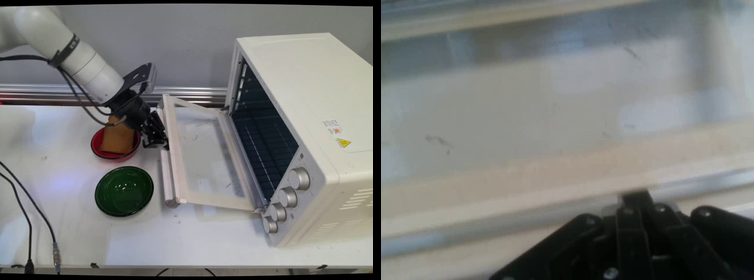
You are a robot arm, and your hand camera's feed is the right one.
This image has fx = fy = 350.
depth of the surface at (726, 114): 20cm
